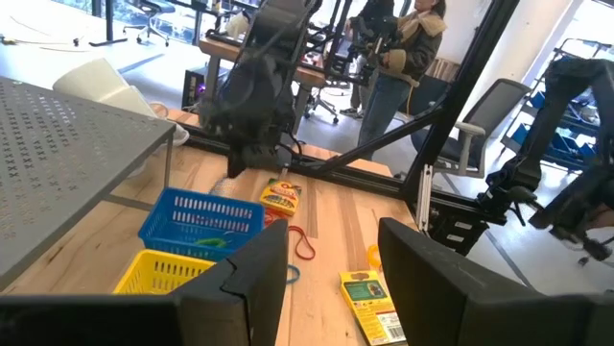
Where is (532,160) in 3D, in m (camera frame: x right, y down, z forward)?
(0.522, -0.037, 0.717)

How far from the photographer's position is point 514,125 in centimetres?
435.7

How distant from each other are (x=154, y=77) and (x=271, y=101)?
3.474m

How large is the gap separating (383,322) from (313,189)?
1.094 ft

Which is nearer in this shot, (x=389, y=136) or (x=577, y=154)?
(x=389, y=136)

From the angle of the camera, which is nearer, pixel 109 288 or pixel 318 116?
pixel 109 288

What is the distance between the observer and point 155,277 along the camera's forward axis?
0.363m

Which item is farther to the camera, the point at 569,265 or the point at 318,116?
the point at 318,116

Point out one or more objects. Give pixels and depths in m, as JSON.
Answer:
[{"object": "table", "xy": [331, 217], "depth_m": 0.622}]

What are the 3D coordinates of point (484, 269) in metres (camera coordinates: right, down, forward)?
(0.039, 0.021, 0.068)

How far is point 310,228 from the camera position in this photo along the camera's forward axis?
0.574 m

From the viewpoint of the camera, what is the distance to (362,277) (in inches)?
19.03

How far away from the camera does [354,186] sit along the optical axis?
756mm

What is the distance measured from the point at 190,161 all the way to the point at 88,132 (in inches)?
11.88

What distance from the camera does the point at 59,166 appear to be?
0.935 feet

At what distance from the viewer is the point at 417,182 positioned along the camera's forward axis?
74.4 centimetres

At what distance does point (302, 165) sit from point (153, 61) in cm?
381.6

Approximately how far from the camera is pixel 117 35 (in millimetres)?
3870
